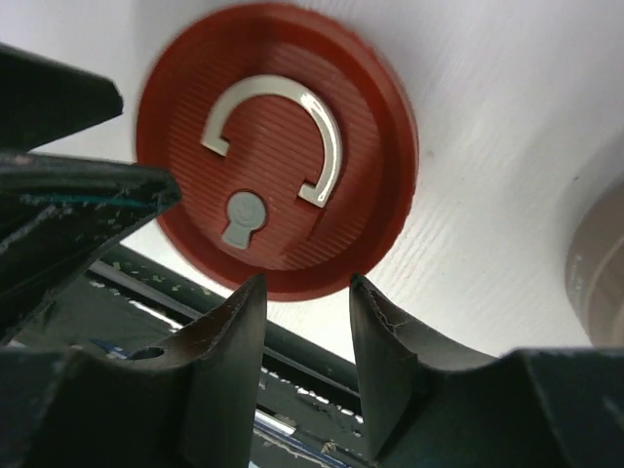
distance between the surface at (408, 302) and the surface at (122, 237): 17 centimetres
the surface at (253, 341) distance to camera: 10 centimetres
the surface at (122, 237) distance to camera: 12 centimetres
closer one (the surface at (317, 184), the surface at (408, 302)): the surface at (317, 184)
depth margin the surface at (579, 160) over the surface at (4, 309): 7 centimetres
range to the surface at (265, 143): 14 centimetres
